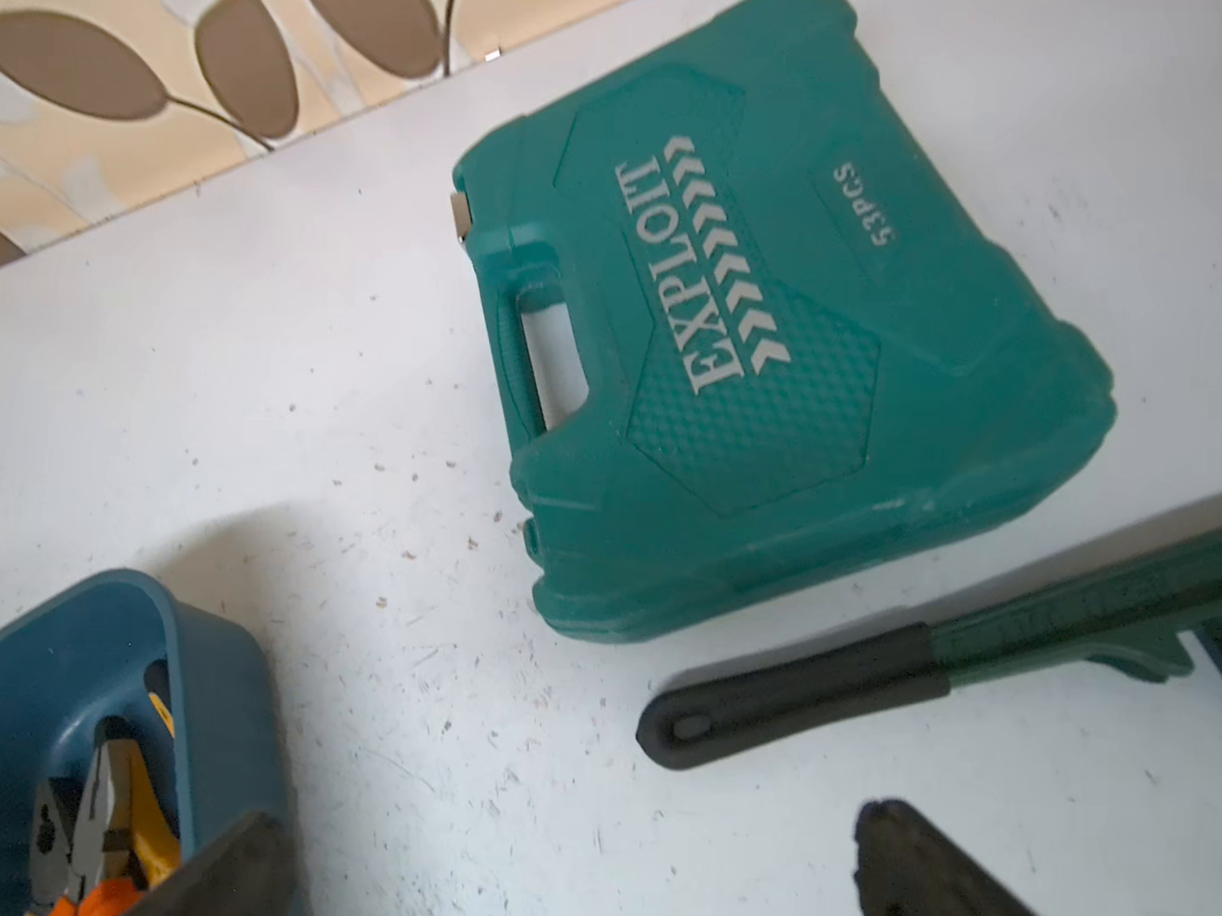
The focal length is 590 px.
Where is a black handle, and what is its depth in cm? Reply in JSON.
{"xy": [709, 721], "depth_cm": 21.6}
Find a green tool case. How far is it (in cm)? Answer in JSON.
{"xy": [849, 397], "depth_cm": 19.7}
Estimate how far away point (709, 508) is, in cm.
19.9
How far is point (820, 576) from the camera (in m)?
0.20
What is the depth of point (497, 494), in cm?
28.9
